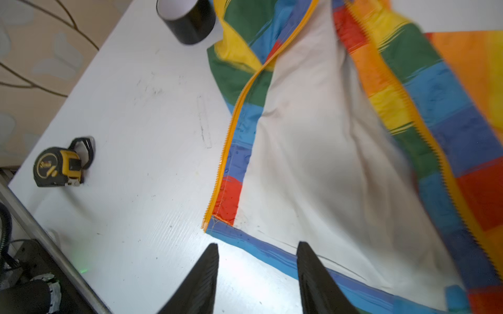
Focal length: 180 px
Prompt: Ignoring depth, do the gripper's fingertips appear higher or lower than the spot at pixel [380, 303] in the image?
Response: In the image, the gripper's fingertips appear higher than the spot at pixel [380, 303].

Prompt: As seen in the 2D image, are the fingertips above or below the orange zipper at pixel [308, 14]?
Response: In the 2D image, the fingertips are below the orange zipper at pixel [308, 14].

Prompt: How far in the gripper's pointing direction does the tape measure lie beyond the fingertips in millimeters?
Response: Approximately 187 millimetres.

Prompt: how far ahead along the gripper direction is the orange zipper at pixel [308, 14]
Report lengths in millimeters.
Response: Approximately 200 millimetres.

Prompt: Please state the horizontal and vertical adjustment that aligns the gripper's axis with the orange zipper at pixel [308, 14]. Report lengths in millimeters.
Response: Move 64 millimetres right and 132 millimetres up to align with the orange zipper at pixel [308, 14].

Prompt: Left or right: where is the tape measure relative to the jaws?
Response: Left!

